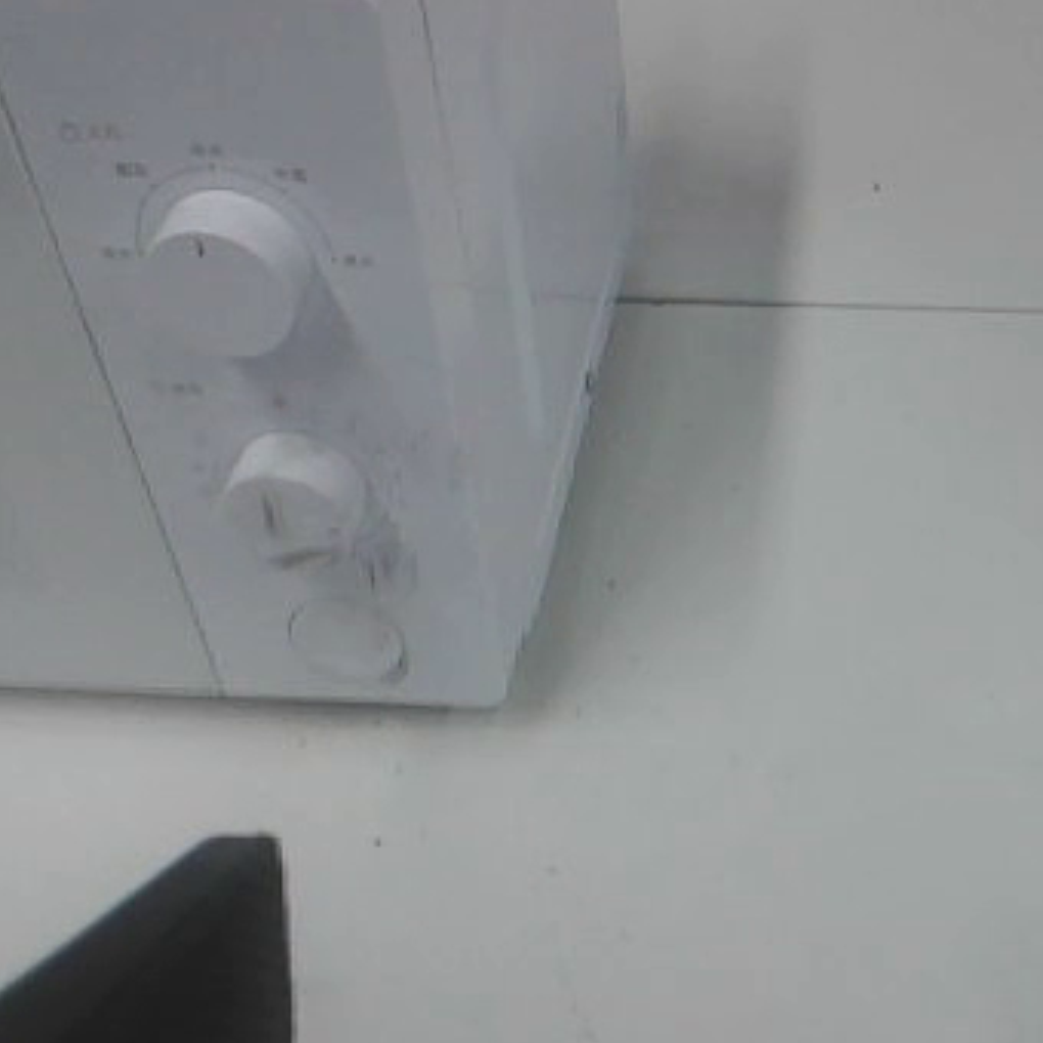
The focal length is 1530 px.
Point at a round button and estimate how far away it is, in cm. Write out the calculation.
Location: (345, 639)
Edge pixels: (289, 641), (403, 641)
Size in pixels = 403 - 289 = 114 px
Actual size ≈ 3.6 cm
Distance from the camera = focal length × actual size / size in pixels = 1530 × 3.6 / 114 = 48.3 cm
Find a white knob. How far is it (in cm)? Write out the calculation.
Location: (228, 271)
Edge pixels: (196, 349), (257, 202)
Size in pixels = √((257 - 196)² + (349 - 202)²) = 159 px
Actual size ≈ 4.0 cm
Distance from the camera = focal length × actual size / size in pixels = 1530 × 4.0 / 159 = 38.5 cm
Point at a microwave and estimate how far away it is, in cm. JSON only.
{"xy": [188, 194], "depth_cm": 36.4}
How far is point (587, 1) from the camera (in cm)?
55.8
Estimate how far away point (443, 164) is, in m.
0.384
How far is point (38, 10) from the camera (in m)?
0.337
